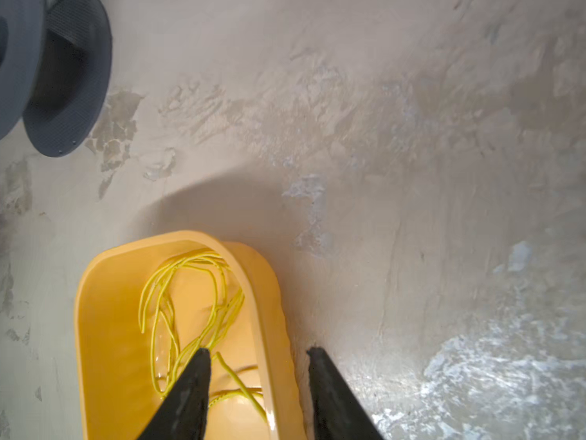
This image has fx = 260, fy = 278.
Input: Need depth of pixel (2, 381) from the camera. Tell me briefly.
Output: Somewhere near 34.2 centimeters.
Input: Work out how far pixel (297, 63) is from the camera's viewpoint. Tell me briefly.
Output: Maybe 20.1 centimeters.
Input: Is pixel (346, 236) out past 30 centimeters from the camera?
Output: No.
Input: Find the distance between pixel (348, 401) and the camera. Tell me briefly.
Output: Its depth is about 7.2 centimeters.
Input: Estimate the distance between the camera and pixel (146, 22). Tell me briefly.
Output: Depth: 25.4 centimeters.
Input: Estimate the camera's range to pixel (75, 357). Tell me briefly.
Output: I'd estimate 28.5 centimeters.
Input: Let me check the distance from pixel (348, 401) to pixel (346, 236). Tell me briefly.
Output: About 12.3 centimeters.
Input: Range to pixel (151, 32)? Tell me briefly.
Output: Its depth is about 25.2 centimeters.
